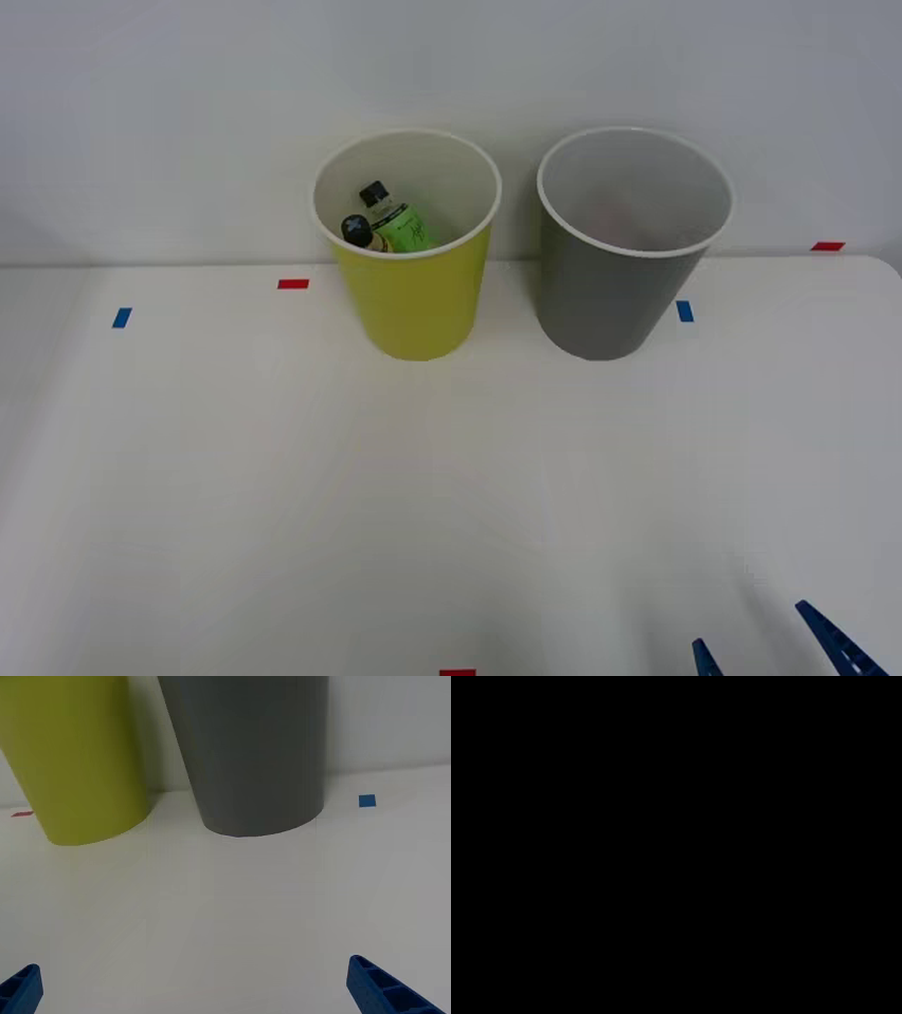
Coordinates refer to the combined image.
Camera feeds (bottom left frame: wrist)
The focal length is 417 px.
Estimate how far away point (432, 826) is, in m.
0.427
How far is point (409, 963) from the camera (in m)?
0.275
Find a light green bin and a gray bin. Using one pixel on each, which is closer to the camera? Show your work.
Light green bin: at (75, 751), depth ≈ 49.7 cm
Gray bin: at (251, 715), depth ≈ 41.1 cm
Depths: 41.1 < 49.7
Closer: gray bin
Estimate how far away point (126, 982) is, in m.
0.312
